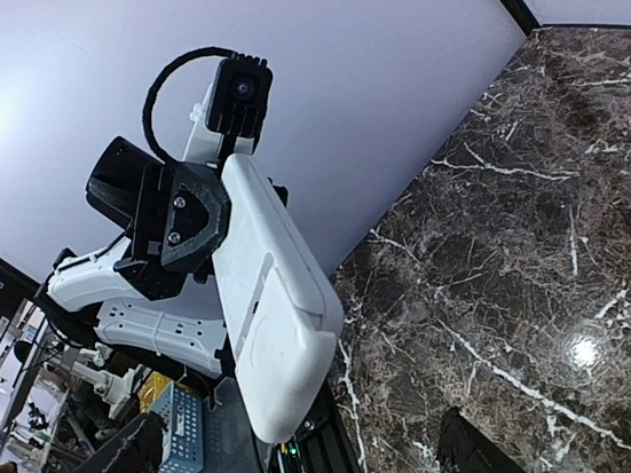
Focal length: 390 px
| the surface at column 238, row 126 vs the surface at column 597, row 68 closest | The surface at column 238, row 126. |
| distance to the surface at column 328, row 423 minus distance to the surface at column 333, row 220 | -22.2 centimeters. |
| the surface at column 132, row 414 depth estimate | 116.9 centimeters. |
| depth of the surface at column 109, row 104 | 54.3 centimeters. |
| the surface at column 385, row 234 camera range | 63.9 centimeters. |
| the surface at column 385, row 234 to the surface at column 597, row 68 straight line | 43.1 centimeters. |
